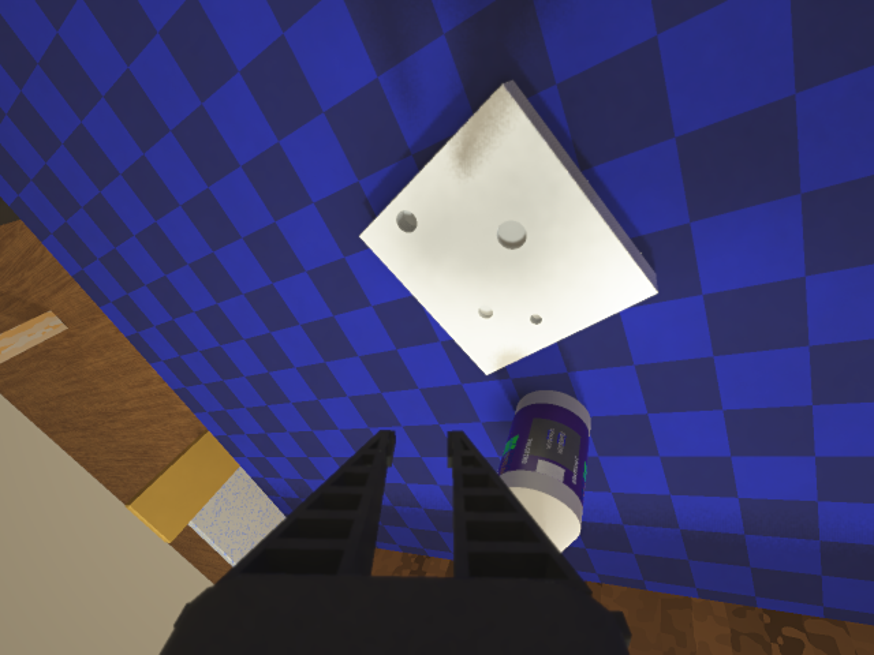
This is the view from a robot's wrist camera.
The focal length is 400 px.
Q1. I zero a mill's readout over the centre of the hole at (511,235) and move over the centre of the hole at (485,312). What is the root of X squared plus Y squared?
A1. Approx. 2 inches.

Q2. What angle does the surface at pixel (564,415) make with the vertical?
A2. Approx. 0°.

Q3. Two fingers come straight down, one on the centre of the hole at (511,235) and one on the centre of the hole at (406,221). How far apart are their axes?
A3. Approx. 3 inches.

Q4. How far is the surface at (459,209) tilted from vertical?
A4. Approx. 90°.

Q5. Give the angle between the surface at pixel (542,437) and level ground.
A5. Approx. 90°.

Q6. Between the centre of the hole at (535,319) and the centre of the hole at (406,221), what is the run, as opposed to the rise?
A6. Approx. 4 inches.

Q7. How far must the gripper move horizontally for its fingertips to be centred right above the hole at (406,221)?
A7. Approx. 3 inches.

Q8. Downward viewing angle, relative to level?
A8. Approx. 49°.

